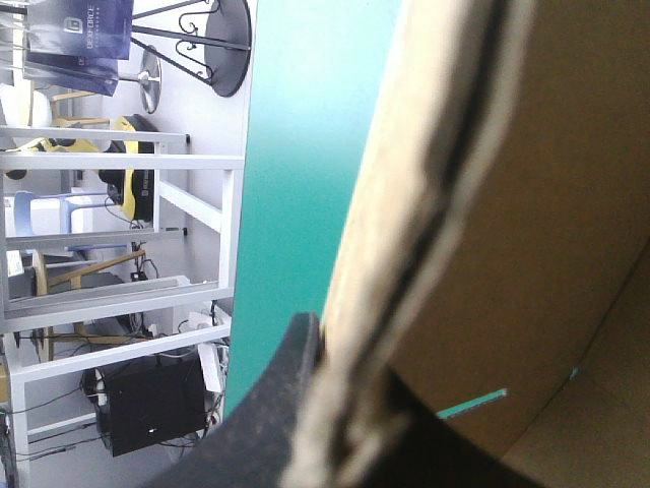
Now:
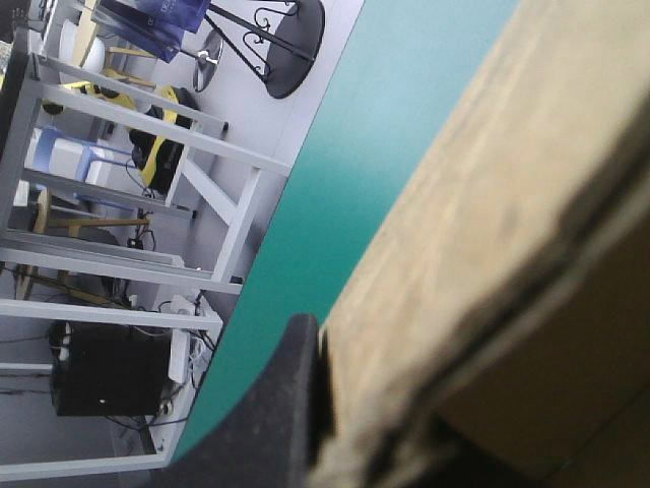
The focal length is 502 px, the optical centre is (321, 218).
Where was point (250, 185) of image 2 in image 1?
[227, 188]
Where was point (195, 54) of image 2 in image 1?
[136, 78]
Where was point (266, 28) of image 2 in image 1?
[195, 32]
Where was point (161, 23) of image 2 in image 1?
[92, 60]
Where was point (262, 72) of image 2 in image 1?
[205, 76]
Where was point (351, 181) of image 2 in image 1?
[293, 161]
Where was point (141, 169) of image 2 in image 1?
[121, 204]
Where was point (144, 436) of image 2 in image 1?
hidden
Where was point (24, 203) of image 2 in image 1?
[20, 271]
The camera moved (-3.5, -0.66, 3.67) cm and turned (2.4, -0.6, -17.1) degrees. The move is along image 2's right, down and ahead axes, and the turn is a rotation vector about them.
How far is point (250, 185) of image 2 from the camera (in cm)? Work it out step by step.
Same point in image 1: (227, 188)
Lens distortion: small
Corrected for the turn = (227, 188) rotated by (-2.4, 0.6, 17.1) degrees = (242, 183)
Disparity in x = 242 − 250 = -8 px, too small to triangulate
Estimated depth ≈ 193.3 cm
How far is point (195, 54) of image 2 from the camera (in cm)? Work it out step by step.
Same point in image 1: (136, 78)
Lens distortion: small
Corrected for the turn = (136, 78) rotated by (-2.4, 0.6, 17.1) degrees = (190, 54)
Disparity in x = 190 − 195 = -5 px, too small to triangulate
Estimated depth ≈ 314.8 cm
